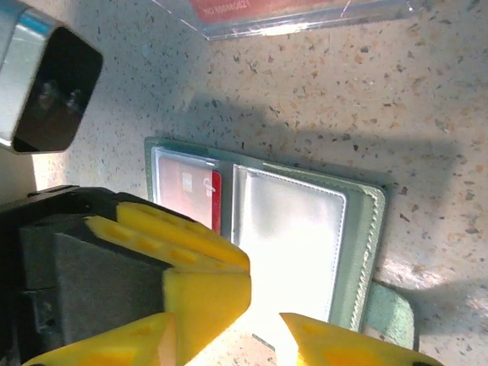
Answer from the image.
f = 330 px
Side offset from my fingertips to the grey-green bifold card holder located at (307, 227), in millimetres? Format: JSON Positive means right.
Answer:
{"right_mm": 37}
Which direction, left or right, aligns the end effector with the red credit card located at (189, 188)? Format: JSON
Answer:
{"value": "left"}
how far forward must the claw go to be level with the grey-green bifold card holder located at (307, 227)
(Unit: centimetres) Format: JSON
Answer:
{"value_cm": 6.0}
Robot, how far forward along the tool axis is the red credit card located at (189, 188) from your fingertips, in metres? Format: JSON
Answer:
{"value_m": 0.110}
